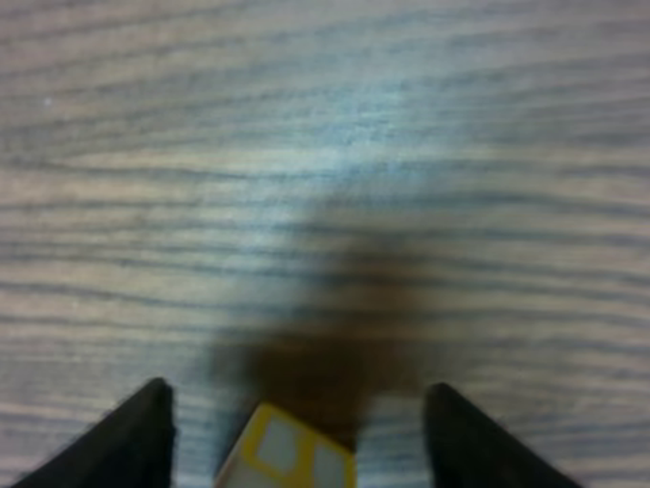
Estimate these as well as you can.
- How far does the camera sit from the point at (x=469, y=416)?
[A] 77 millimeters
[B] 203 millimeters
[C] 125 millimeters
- [A] 77 millimeters
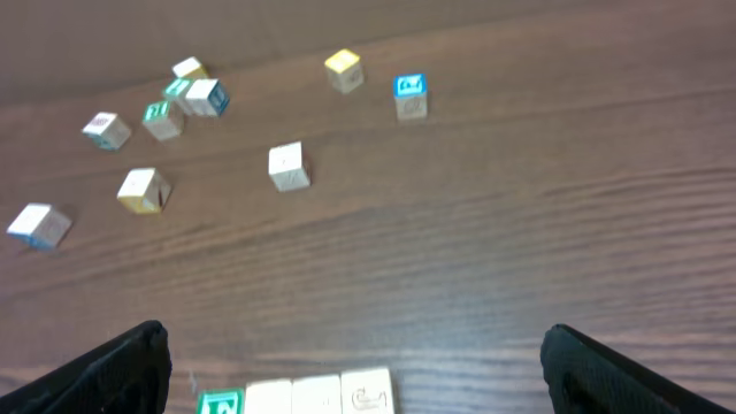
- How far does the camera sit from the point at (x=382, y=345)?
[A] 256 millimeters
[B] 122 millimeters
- [A] 256 millimeters
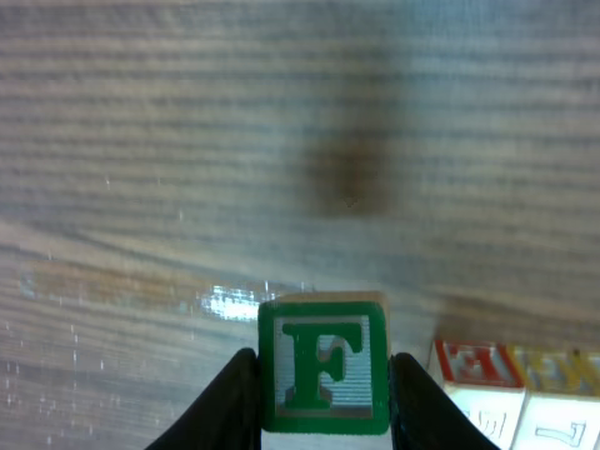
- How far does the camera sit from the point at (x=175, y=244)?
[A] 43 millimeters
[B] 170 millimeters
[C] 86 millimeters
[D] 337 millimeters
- [B] 170 millimeters
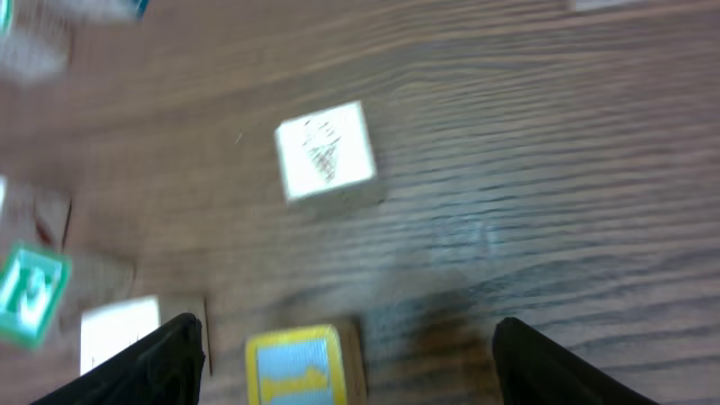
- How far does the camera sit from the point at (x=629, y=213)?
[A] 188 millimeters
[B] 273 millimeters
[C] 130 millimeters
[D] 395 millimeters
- [C] 130 millimeters
